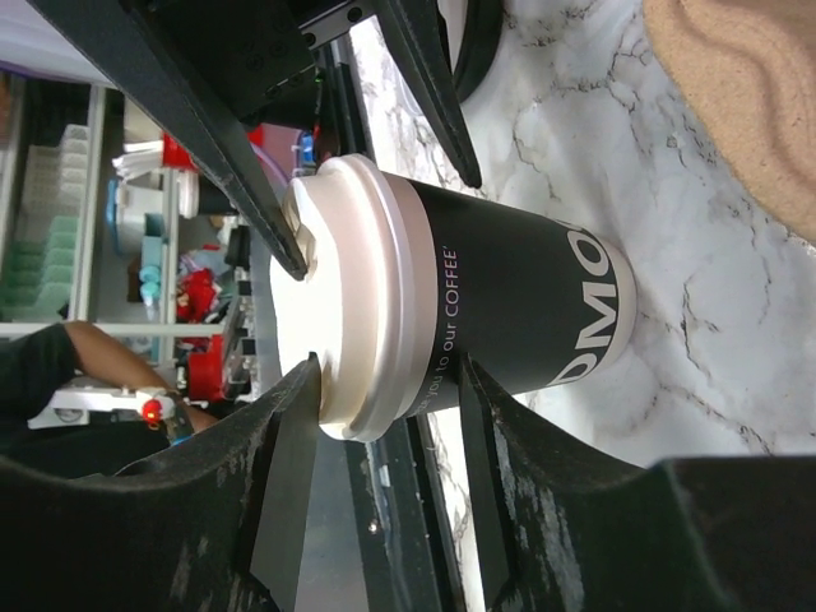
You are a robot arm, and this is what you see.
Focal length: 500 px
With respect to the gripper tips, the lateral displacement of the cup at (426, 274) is 10 mm right.
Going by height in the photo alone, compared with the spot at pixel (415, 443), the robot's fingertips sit higher.
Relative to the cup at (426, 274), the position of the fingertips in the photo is lower.
